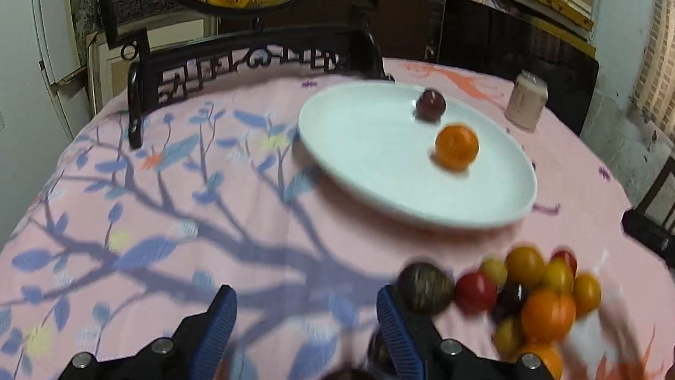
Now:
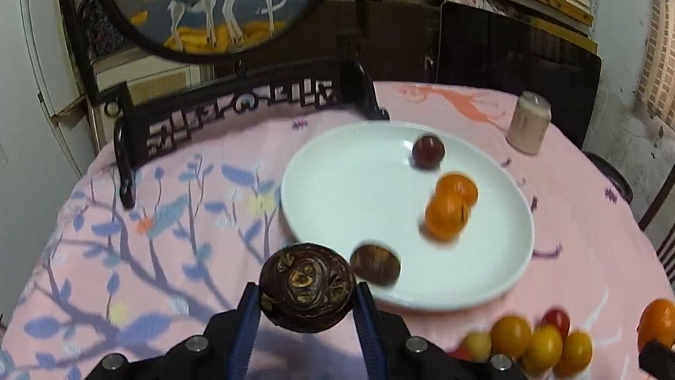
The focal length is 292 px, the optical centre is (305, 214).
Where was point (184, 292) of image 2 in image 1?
[193, 215]
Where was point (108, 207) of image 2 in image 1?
[114, 147]
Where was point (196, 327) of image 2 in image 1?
[205, 247]
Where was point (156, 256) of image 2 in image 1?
[164, 186]
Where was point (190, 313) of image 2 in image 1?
[199, 234]
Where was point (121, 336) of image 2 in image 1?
[119, 261]
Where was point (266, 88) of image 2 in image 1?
[280, 47]
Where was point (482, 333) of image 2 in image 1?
[498, 260]
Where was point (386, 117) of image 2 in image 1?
[392, 81]
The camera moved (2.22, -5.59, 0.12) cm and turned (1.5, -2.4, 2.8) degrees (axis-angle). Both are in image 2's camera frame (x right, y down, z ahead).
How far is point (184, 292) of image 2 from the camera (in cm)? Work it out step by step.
In image 1: (193, 215)
Lens distortion: too large to triangulate
Depth: about 23.0 cm
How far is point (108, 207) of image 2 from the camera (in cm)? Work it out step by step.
In image 1: (114, 147)
Lens distortion: too large to triangulate
Depth: about 31.6 cm
